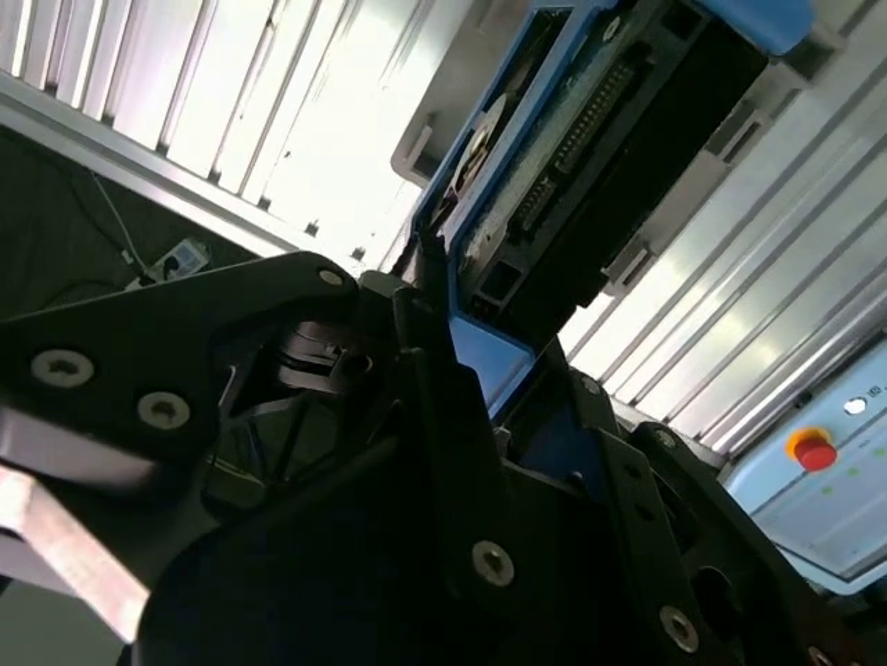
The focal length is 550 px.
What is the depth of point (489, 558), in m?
0.066
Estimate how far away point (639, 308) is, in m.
0.452
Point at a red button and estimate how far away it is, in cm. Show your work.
Position in the image: (814, 451)
Opposite edges: (808, 438), (823, 469)
Span in the image = sqrt((823 - 808)^2 + (469 - 438)^2) = 34 px
Physical span ≈ 2.9 cm
Depth = focal length * physical span / span in the image = 550 * 2.9 / 34 = 46.9 cm
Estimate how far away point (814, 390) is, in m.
0.473
